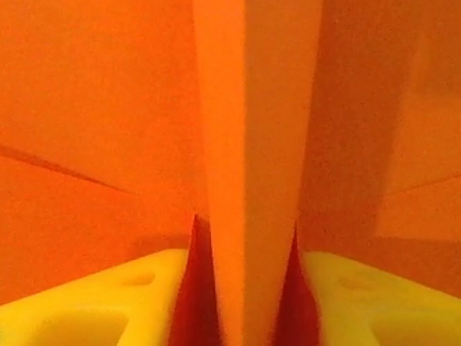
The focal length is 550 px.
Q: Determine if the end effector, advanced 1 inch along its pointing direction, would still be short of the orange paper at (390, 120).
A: No.
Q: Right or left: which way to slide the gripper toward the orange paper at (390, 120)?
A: right
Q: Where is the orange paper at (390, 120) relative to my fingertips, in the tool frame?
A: Right 0.9 inches, up 1.0 inches and forward 0.4 inches.
